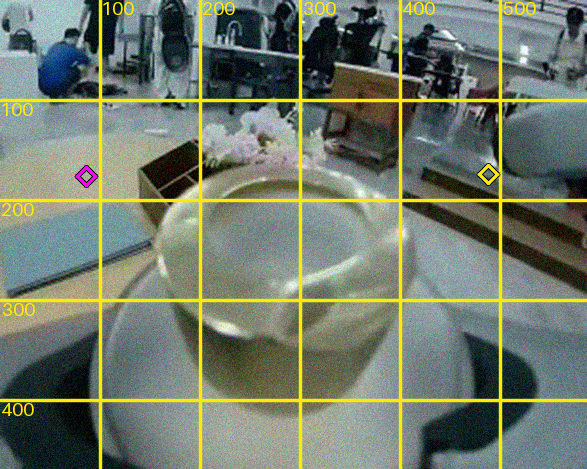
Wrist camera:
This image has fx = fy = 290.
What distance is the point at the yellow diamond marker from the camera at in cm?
192 cm.
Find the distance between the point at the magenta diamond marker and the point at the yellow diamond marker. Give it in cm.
239 cm.
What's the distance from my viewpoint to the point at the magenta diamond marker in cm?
53 cm.
